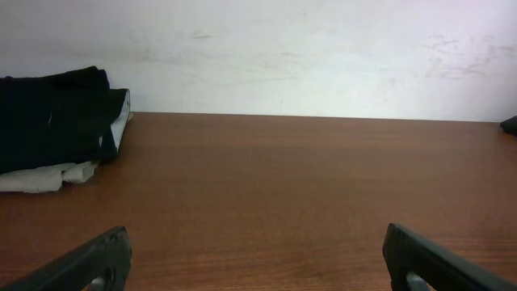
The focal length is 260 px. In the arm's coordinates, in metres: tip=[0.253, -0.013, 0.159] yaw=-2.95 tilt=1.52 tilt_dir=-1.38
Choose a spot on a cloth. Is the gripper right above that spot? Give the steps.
Cloth: pixel (40, 180)
Where the gripper would land: below the image
Gap right in the image: about -0.275 m
Gap up in the image: about 0.205 m
Image right, in the arm's axes = (cos(yaw), sin(yaw)) = (cos(-2.95), sin(-2.95)) = (-0.982, -0.190)
Image up, in the arm's axes = (-sin(yaw), cos(yaw)) = (0.190, -0.982)
Move = gap right * image right + gap up * image up = -0.275 * (-0.982, -0.190) + 0.205 * (0.190, -0.982) = (0.309, -0.149) m
Goal = tip + move = (0.253, -0.013) + (0.309, -0.149) = (0.562, -0.162) m
Distance to move = sqrt(0.309^2 + (-0.149)^2) = 0.343 m
Lined up (within 0.02 m)? 0.343 >= 0.02, so no
